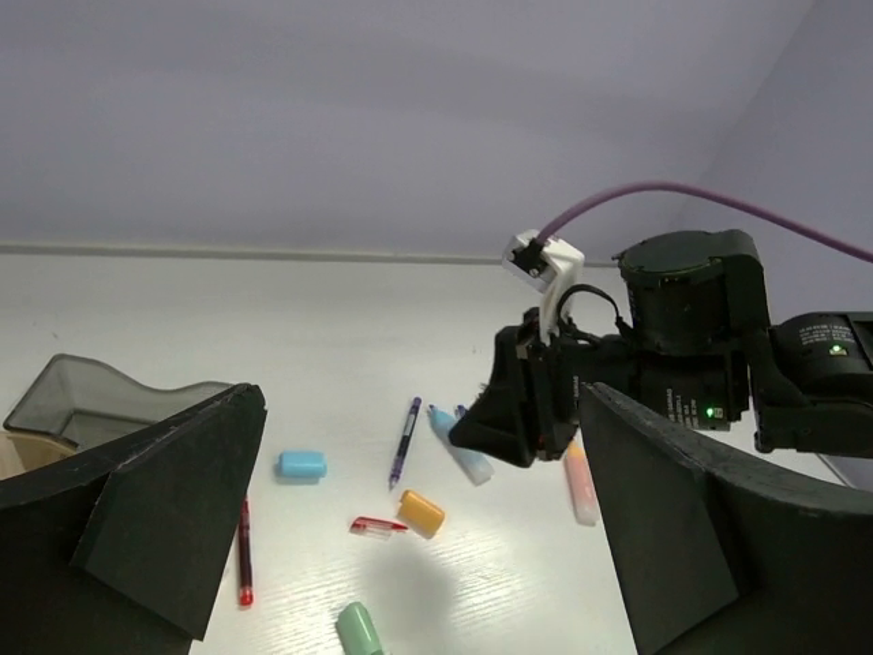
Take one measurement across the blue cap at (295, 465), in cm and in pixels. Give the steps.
Physical span ≈ 4.5 cm
Edges: (276, 465), (326, 465)
Apparent span = 326 - 276 = 50 px
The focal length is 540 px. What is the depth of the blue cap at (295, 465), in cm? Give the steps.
Distance from the camera = focal length × physical span / apparent span = 540 × 4.5 / 50 = 48.6 cm
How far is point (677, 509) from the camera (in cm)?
9.0
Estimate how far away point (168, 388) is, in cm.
52.0
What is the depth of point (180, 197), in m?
0.667
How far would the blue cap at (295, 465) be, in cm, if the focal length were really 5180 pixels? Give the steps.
Distance from the camera = focal length × physical span / apparent span = 5180 × 4.5 / 50 = 466.2 cm
